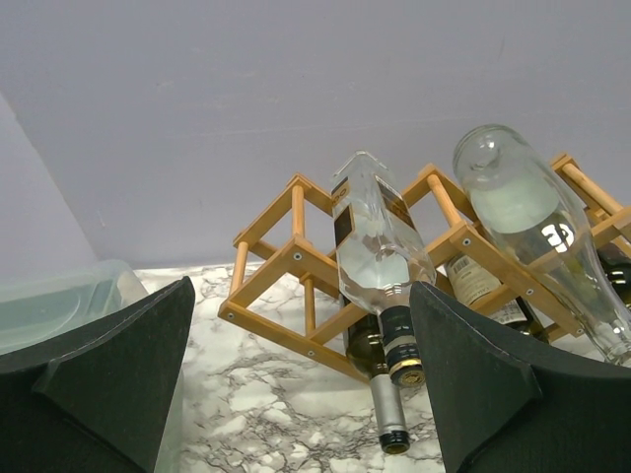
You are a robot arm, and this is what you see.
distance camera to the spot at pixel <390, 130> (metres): 0.557
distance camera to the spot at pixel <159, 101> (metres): 0.528
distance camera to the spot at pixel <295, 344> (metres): 0.424
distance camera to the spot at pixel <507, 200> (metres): 0.387
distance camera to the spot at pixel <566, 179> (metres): 0.427
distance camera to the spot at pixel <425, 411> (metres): 0.459
